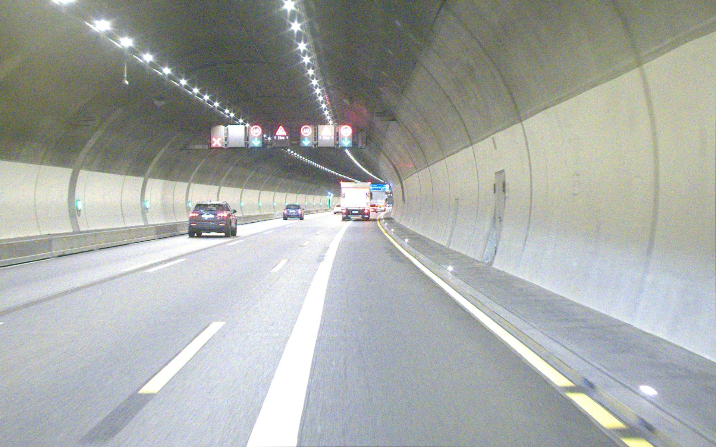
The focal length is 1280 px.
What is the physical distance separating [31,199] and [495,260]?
27.7 m

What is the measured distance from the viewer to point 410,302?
19.3 metres

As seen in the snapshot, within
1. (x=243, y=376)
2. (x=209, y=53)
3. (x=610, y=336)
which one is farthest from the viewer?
(x=209, y=53)

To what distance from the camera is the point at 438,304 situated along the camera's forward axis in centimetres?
1898

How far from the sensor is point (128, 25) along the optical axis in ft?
146

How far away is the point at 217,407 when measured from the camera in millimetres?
9591

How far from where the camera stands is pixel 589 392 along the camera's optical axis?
10403 mm

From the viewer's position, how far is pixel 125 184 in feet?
235

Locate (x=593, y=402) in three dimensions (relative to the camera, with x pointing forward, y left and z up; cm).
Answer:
(989, -184, -142)

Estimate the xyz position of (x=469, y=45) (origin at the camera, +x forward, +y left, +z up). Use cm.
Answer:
(2711, -242, 366)

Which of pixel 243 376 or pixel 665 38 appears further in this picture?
pixel 665 38

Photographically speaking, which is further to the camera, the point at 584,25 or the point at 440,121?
the point at 440,121

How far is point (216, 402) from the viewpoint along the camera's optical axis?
9.86 metres

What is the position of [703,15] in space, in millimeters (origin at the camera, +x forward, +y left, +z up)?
(12089, -3289, 1914)

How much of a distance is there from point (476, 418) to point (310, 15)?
33.8 meters

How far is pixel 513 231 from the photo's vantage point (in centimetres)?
2848

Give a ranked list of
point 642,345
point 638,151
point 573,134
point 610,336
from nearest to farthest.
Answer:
1. point 642,345
2. point 610,336
3. point 638,151
4. point 573,134

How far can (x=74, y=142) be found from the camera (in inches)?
2200

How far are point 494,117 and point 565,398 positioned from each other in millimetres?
20515

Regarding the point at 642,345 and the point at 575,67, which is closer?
the point at 642,345

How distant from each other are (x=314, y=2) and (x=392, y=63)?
15.2 ft

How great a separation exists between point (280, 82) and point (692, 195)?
61.0 m

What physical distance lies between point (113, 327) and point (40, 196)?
39.0 meters
